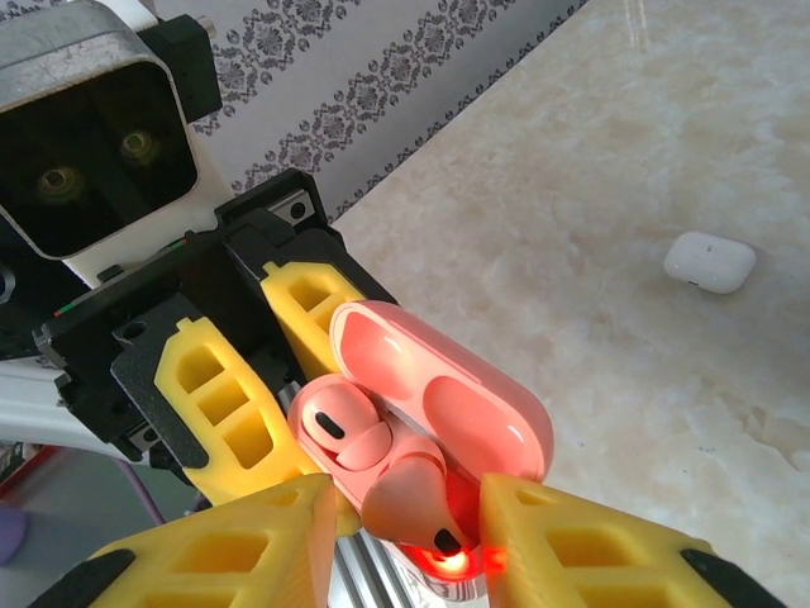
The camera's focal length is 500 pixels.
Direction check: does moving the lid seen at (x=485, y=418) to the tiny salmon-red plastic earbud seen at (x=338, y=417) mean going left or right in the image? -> left
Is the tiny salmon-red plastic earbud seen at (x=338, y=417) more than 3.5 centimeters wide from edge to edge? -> nope
